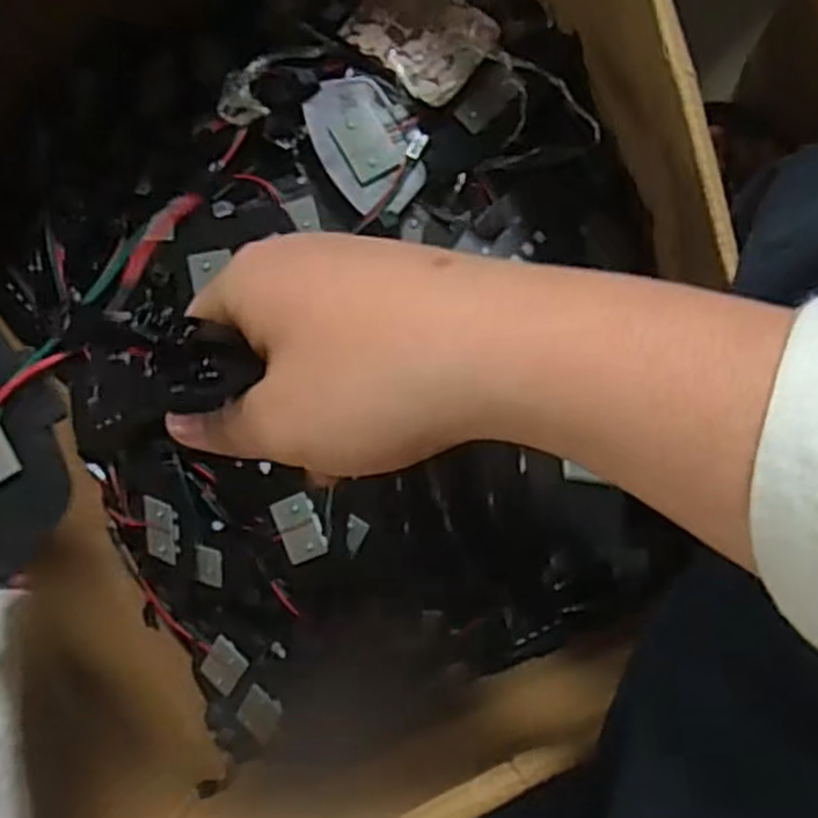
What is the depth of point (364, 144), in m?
0.54
